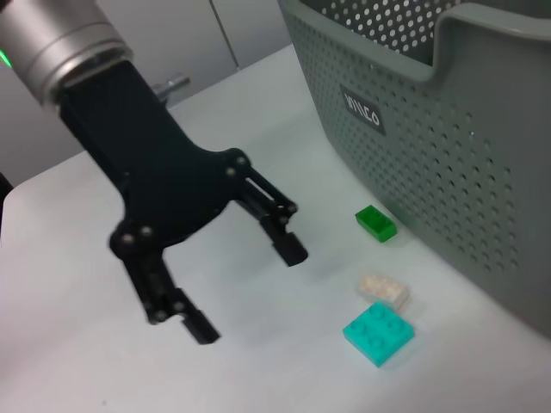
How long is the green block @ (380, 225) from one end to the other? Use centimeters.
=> 3.0 cm
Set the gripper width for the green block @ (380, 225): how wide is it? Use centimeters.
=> 1.8 cm
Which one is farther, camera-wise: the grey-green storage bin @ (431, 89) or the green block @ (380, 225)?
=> the green block
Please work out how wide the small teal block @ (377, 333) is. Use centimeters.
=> 3.2 cm
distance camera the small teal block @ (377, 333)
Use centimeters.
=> 32.0 cm
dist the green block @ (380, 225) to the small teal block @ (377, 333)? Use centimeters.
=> 9.0 cm
